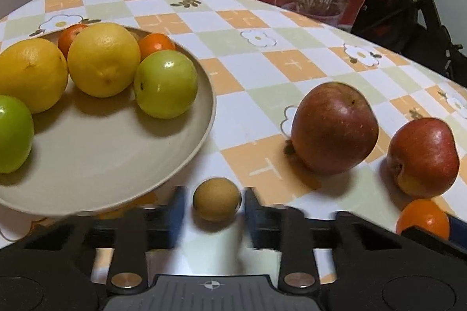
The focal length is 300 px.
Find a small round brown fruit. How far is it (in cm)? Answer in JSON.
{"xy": [217, 196], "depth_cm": 14.7}
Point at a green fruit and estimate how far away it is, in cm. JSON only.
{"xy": [1, 122], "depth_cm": 13.7}
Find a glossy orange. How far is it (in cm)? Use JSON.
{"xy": [425, 214], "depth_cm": 13.1}
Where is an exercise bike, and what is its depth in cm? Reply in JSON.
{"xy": [387, 21], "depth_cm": 112.3}
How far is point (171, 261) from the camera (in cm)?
14.7
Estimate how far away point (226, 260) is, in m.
0.15
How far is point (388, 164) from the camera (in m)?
0.21
